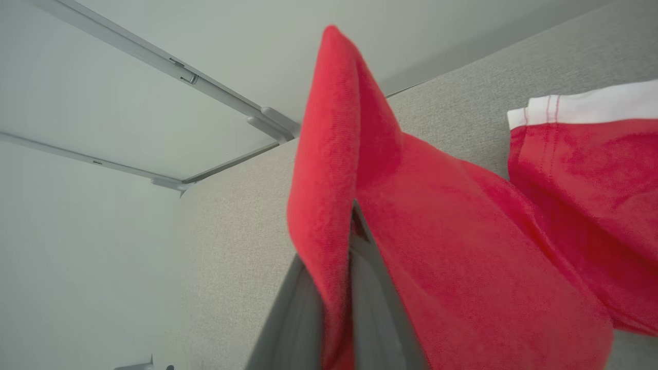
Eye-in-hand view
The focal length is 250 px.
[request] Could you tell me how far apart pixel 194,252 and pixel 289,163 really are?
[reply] 22.7 cm.
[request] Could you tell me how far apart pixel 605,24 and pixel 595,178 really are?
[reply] 10.3 cm.
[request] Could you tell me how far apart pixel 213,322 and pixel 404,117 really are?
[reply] 33.5 cm.
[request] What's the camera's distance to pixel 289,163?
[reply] 28.7 cm.
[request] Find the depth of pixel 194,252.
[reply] 38.4 cm.
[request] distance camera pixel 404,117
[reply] 20.8 cm.
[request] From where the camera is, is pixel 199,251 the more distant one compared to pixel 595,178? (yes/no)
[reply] Yes.
